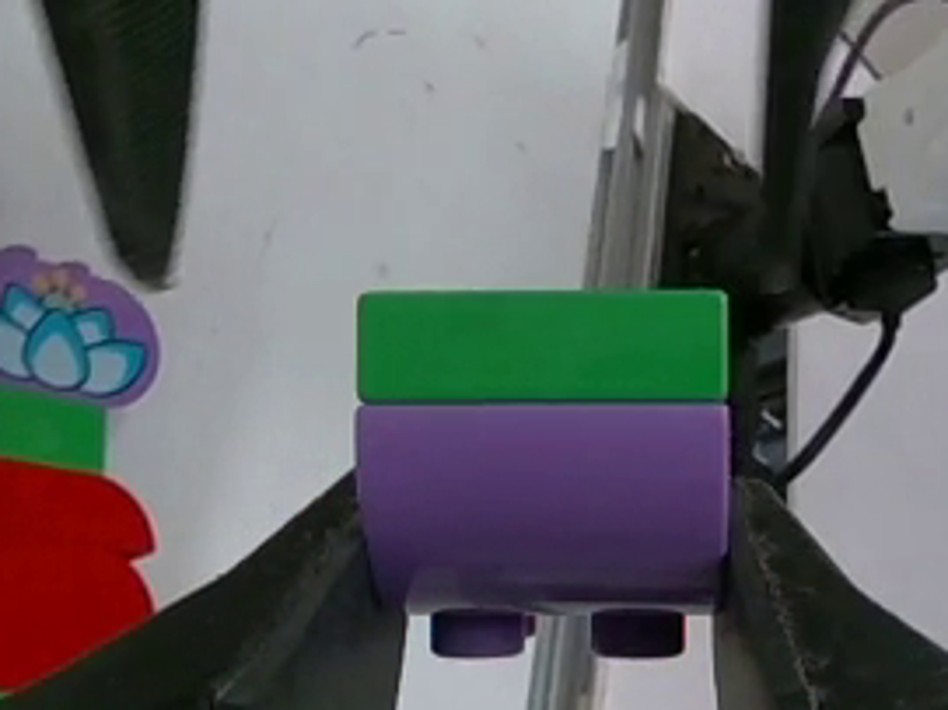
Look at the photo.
The maximum extent of the green brick at 460,344 is roughly 3cm.
Looking at the green brick at 460,344 and the purple lego at 22,320, the one further back is the purple lego.
